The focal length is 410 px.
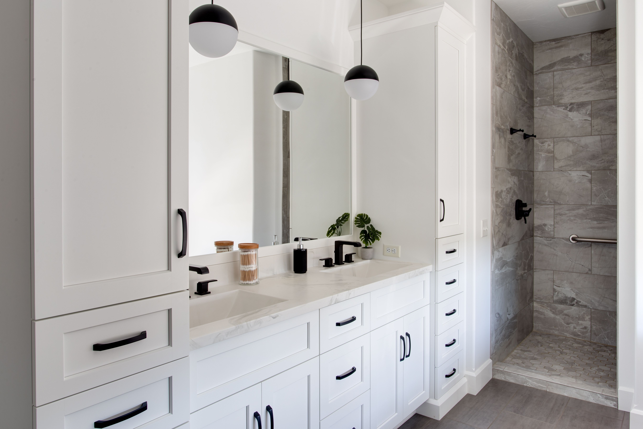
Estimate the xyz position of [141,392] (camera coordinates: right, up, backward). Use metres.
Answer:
(-0.48, -0.47, -1.09)

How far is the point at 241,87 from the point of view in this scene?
204cm

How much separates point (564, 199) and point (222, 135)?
3.30 meters

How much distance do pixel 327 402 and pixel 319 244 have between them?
102cm

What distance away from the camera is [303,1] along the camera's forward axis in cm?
236

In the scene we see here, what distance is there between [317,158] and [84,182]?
1.67m

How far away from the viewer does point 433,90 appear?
2.47 meters

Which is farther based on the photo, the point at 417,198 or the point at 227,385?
the point at 417,198

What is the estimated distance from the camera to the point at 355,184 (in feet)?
9.23

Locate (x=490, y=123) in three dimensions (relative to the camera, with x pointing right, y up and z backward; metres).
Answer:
(1.24, 0.67, -3.03)

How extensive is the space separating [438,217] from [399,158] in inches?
17.8

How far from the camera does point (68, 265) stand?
0.97 metres

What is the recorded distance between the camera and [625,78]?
2469 millimetres

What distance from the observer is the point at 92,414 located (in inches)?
39.4

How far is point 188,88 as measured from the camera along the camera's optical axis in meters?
1.17

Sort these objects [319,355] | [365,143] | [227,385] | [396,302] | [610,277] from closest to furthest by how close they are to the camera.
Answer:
[227,385]
[319,355]
[396,302]
[365,143]
[610,277]

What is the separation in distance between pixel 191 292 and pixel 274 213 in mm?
653

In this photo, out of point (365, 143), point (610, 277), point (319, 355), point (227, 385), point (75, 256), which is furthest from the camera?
point (610, 277)

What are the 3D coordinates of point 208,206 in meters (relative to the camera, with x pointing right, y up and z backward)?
(-0.52, 0.04, -1.90)

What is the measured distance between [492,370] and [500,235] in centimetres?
103

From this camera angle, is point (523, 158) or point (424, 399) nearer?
point (424, 399)

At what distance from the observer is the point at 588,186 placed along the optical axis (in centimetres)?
369

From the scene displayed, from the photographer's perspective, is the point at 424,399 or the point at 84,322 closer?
the point at 84,322
